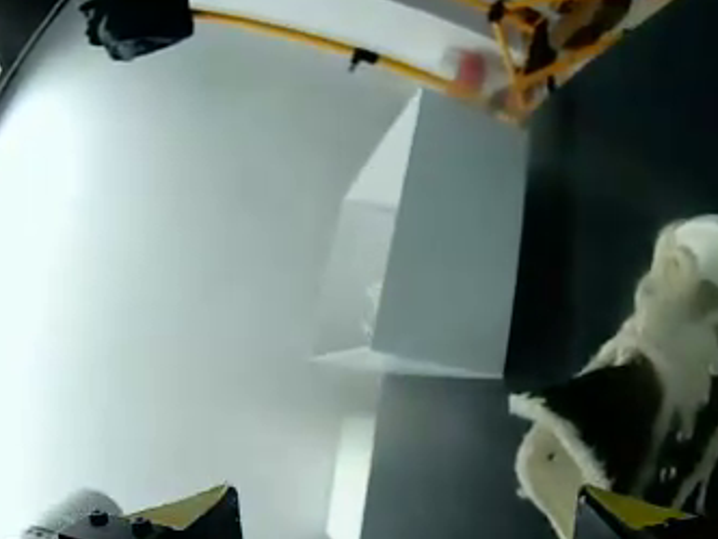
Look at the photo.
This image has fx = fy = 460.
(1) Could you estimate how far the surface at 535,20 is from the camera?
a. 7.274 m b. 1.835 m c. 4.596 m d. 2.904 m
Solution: b
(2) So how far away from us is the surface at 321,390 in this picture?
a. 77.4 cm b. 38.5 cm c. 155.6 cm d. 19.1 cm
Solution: c
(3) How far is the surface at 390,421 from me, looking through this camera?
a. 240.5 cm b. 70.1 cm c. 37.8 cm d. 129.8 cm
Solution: b
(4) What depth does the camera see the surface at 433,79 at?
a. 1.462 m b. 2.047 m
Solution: a
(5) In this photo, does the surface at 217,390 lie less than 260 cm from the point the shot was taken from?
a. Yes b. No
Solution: a
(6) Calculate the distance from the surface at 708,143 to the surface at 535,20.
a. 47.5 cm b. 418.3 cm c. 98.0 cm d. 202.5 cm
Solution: d
